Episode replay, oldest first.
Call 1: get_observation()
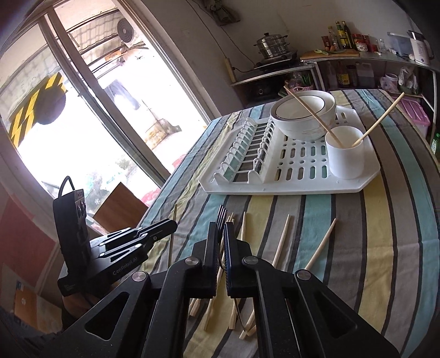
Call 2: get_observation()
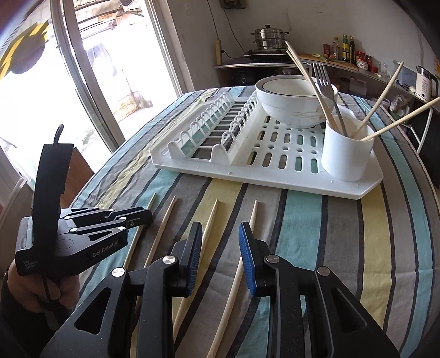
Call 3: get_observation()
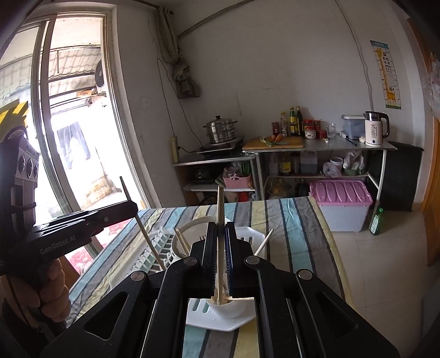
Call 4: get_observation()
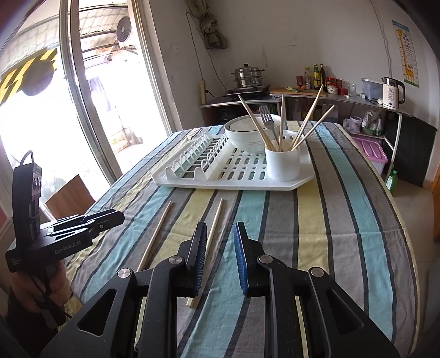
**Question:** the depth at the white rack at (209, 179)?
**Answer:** ~0.365 m.

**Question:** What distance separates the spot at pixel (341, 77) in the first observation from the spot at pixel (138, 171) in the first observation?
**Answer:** ~1.747 m.

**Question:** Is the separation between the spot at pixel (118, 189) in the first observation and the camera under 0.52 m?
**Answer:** Nope.

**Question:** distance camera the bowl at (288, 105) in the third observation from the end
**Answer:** ~0.216 m.

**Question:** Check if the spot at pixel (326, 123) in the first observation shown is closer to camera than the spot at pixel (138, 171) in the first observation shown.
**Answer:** Yep.

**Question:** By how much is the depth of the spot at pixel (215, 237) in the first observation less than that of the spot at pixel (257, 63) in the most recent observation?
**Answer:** 1.233 m.

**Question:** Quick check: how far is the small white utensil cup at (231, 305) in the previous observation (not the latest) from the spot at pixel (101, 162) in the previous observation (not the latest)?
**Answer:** ~3.850 m.

